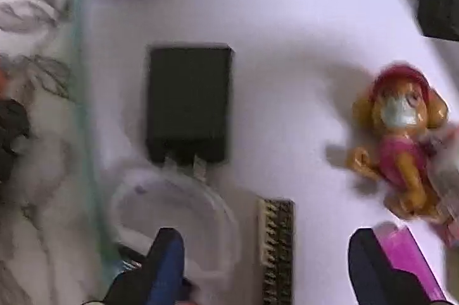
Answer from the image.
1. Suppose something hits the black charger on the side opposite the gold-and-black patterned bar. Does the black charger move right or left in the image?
Right.
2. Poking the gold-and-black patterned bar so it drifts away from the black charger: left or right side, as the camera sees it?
Left.
